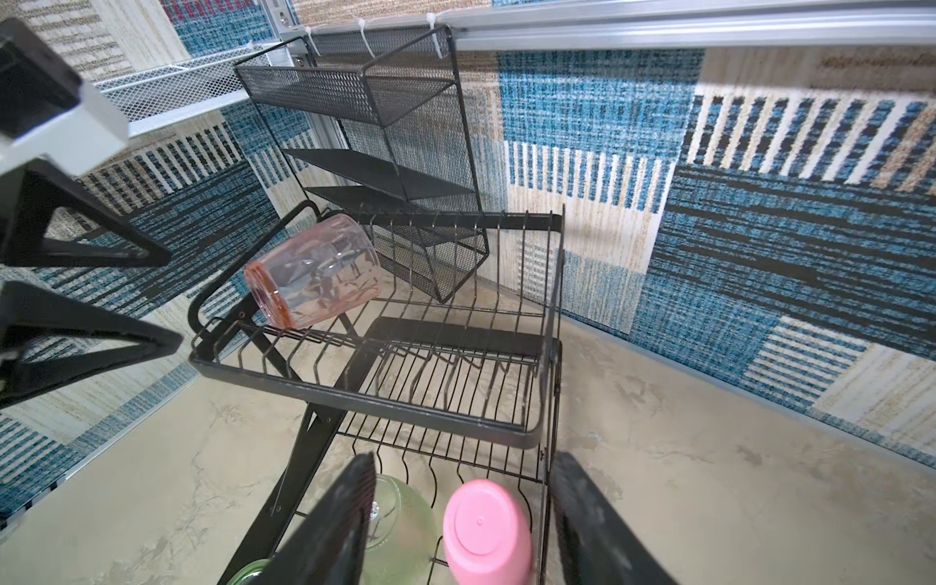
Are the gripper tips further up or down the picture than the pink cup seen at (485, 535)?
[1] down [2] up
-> [2]
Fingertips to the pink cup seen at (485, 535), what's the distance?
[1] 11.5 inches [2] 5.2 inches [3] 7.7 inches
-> [3]
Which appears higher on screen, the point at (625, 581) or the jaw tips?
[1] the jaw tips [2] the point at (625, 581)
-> [1]
